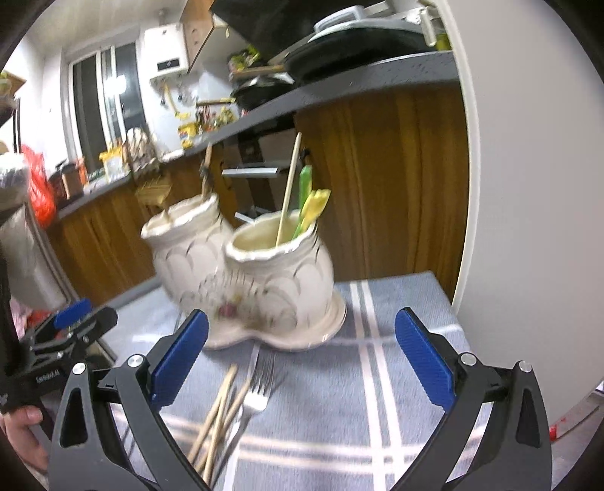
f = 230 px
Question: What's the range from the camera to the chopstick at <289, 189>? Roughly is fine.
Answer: 225mm

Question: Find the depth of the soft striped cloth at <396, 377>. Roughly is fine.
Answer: 170mm

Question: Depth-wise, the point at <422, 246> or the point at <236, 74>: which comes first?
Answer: the point at <422, 246>

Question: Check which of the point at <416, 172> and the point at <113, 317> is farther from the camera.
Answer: the point at <416, 172>

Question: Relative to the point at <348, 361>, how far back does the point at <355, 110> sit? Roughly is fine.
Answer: 168mm

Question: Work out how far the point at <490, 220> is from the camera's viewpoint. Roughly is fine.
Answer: 174mm

